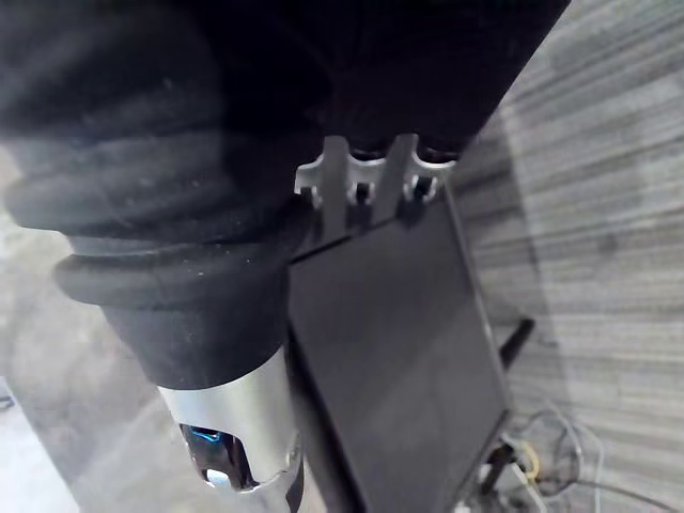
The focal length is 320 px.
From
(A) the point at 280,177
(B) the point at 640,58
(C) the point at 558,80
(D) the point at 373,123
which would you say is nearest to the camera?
(A) the point at 280,177

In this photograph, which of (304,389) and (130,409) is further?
(304,389)

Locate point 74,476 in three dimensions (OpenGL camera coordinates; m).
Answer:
(-0.176, -0.139, -0.216)

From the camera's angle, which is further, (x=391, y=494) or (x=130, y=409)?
(x=391, y=494)

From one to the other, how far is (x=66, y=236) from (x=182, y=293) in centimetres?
2.2

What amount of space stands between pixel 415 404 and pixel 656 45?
59.3 cm

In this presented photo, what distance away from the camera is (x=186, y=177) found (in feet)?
0.160

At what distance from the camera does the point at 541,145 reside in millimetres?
585

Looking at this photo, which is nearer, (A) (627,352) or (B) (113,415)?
(B) (113,415)

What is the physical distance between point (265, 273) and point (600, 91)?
0.665 m

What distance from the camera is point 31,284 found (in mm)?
210

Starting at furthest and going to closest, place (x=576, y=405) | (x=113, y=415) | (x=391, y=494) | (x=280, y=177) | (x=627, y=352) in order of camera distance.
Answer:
(x=576, y=405) > (x=627, y=352) > (x=391, y=494) > (x=113, y=415) > (x=280, y=177)

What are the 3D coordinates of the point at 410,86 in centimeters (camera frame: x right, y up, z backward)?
(1.6, 4.0, -7.2)

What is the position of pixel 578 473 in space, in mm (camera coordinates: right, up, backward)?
(582, -492, -781)

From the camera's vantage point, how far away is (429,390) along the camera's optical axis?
1.486 ft

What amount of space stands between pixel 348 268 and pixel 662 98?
513 mm

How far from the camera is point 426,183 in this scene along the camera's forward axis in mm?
165

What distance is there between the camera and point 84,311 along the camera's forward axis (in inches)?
8.89

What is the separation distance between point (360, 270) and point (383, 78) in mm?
329

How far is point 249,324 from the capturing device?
0.067 meters

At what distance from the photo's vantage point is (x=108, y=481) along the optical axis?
0.227 m

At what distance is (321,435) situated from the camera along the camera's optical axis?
33.8cm

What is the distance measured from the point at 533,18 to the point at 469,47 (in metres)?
0.013
